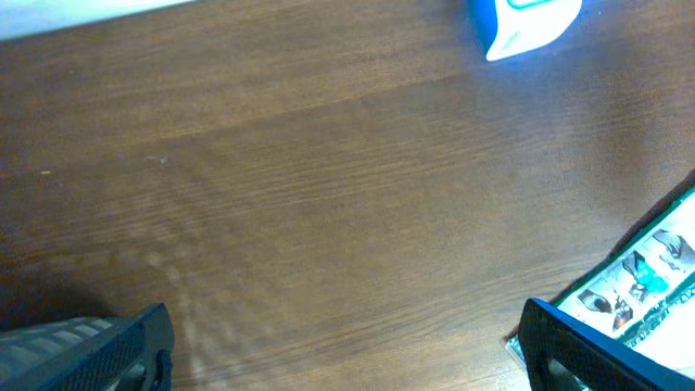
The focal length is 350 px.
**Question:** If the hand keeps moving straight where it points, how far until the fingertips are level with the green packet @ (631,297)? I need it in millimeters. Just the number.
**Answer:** 229

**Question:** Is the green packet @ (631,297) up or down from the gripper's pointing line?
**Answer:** down

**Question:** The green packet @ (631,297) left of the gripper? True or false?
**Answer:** False.

